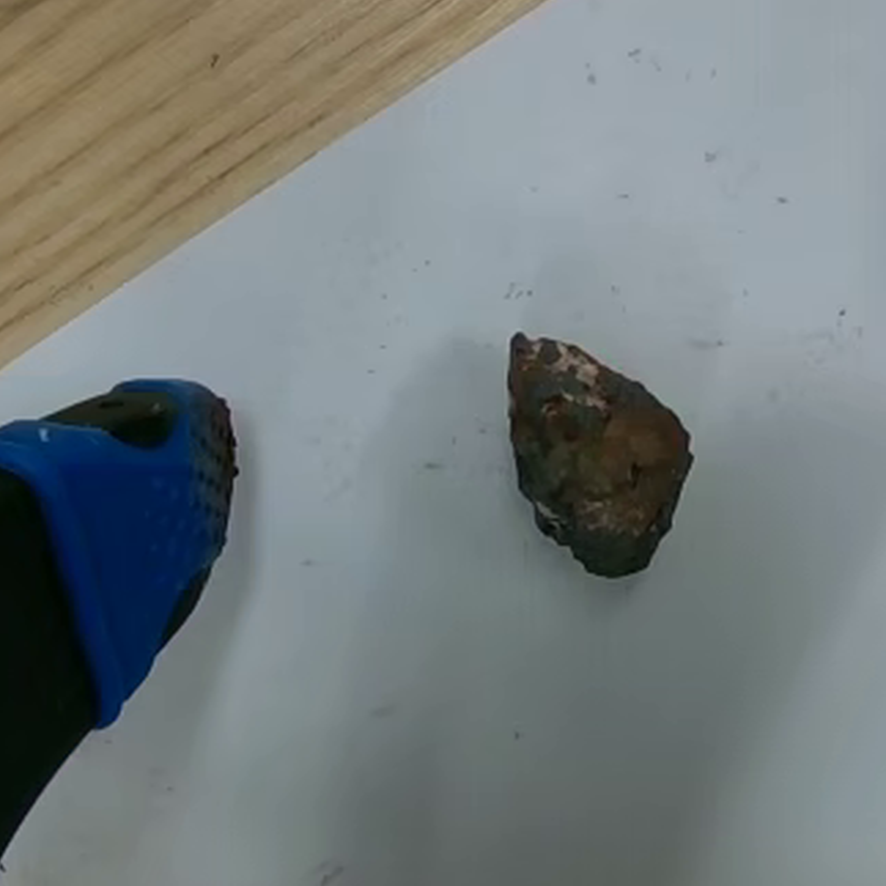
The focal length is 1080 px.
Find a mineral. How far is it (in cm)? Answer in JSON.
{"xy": [599, 456], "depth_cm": 11.7}
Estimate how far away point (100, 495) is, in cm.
9.0
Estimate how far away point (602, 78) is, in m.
0.12
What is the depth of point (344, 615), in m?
0.13
